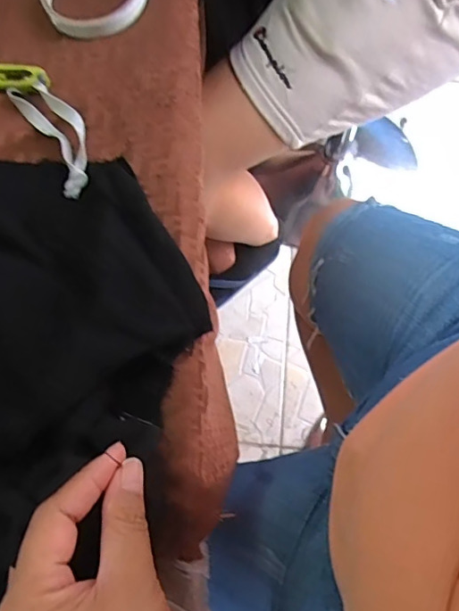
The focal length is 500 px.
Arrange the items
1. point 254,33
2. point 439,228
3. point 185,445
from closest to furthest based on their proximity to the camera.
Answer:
point 185,445
point 439,228
point 254,33

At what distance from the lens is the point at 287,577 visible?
15.27 inches

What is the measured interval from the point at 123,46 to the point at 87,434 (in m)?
0.302

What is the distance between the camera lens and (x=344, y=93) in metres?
0.582

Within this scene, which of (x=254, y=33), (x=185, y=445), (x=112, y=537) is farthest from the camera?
(x=254, y=33)

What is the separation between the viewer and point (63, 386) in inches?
11.33

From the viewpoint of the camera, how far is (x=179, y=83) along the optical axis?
0.395 metres

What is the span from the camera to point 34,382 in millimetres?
294

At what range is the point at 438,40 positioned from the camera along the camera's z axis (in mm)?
558

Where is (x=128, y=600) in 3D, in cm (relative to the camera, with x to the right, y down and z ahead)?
(-3.8, 11.1, 17.8)

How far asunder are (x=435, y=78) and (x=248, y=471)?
1.589 ft

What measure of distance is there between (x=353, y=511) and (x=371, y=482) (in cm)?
2.3

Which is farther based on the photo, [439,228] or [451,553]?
[439,228]

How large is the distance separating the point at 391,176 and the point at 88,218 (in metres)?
1.052

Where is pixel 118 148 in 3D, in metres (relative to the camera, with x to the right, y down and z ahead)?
(-0.082, -0.115, 0.378)

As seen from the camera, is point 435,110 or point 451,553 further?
point 435,110

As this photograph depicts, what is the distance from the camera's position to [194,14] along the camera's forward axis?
1.394ft

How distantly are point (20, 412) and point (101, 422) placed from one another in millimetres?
49

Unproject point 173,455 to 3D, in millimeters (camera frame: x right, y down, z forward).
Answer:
(-35, 95, 307)

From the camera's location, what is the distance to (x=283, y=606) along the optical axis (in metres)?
0.381

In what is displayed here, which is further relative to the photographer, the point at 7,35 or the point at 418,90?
the point at 418,90

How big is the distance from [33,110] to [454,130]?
43.79 inches

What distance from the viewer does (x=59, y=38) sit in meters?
0.417
